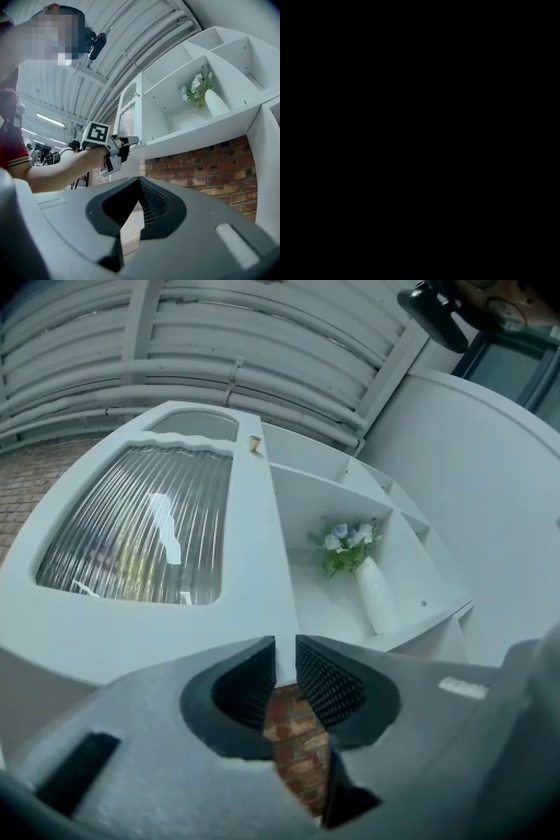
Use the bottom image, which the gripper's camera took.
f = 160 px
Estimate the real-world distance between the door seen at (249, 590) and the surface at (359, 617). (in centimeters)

around 45.1 cm

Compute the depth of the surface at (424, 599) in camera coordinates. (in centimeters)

around 32.6 cm

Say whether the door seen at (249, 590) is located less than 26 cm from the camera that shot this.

yes

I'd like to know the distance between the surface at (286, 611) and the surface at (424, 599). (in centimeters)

around 40.7 cm

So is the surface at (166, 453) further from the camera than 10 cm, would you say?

yes

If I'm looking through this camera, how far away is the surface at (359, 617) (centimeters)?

around 46.1 cm

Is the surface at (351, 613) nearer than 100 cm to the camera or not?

yes

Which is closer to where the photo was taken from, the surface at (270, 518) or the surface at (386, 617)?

the surface at (270, 518)

